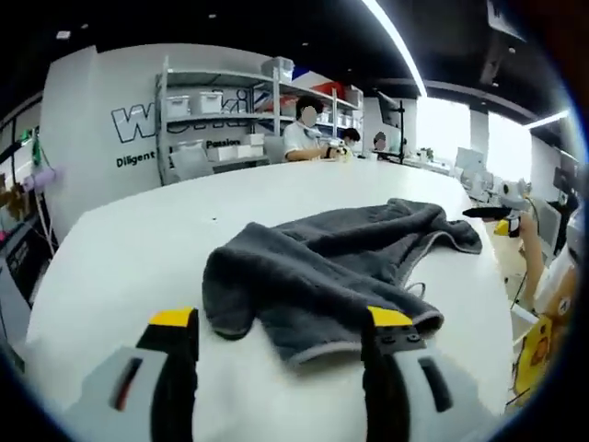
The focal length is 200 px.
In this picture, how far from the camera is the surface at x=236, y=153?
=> The surface at x=236, y=153 has a depth from the camera of 2.214 meters.
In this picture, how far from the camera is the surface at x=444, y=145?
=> The surface at x=444, y=145 has a depth from the camera of 4.084 meters.
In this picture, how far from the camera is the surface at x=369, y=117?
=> The surface at x=369, y=117 has a depth from the camera of 4.866 meters.
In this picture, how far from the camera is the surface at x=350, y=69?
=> The surface at x=350, y=69 has a depth from the camera of 3.331 meters.
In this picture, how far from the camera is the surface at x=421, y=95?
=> The surface at x=421, y=95 has a depth from the camera of 3.913 meters.
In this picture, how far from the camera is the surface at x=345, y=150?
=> The surface at x=345, y=150 has a depth from the camera of 1.469 meters.
